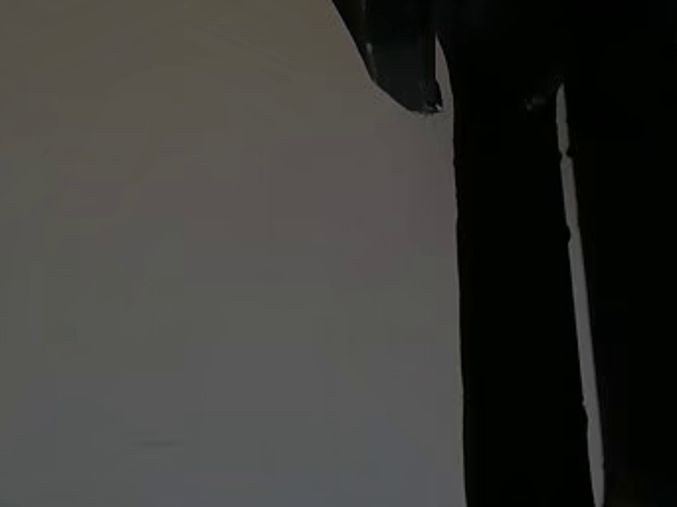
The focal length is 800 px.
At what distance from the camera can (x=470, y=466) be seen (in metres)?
0.069

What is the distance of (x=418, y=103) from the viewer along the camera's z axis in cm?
8.9

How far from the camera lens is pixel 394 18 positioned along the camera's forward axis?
0.076 m

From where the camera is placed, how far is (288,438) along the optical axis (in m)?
0.422
